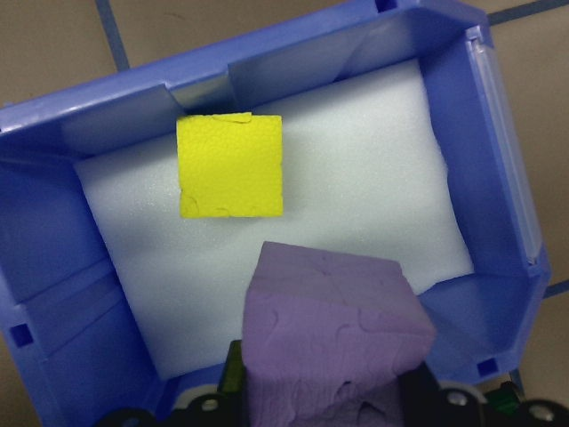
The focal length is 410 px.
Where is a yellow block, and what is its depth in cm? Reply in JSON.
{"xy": [230, 165], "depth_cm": 23.8}
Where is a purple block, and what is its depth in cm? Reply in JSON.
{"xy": [334, 342], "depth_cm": 12.6}
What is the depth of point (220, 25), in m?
0.313
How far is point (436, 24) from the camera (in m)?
0.231
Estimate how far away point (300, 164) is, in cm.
30.3
